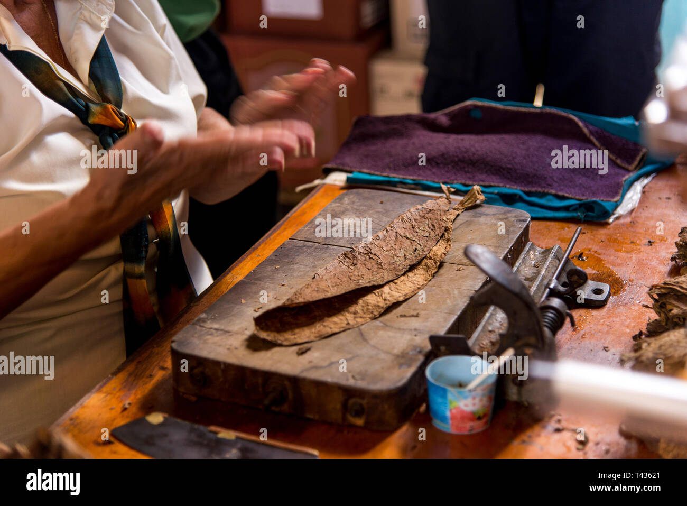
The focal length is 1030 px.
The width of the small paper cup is 3 inches.
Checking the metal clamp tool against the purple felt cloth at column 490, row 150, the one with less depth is the metal clamp tool.
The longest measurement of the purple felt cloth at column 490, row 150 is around 16 inches.
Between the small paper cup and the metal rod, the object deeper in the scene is the metal rod.
